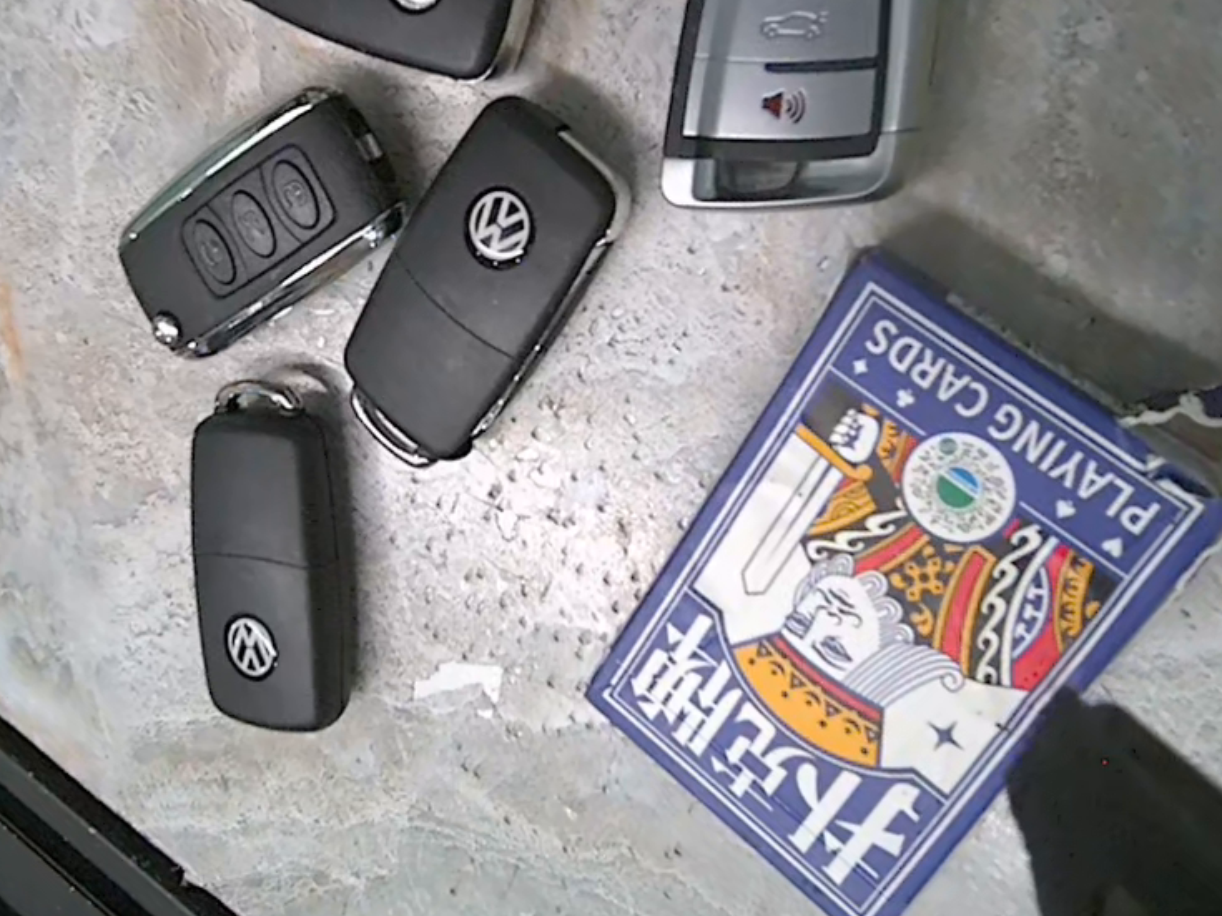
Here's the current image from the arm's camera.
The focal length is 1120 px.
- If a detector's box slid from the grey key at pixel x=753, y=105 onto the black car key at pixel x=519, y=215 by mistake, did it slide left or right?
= left
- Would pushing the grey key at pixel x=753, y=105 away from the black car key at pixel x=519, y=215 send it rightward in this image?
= yes
